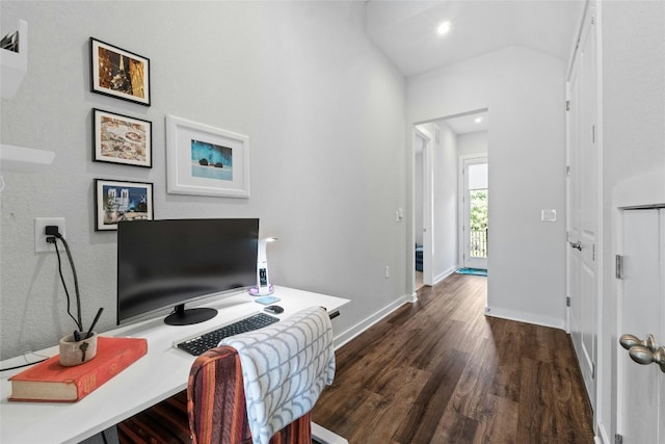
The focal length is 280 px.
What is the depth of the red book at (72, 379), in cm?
75.3
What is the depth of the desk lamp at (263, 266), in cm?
168.3
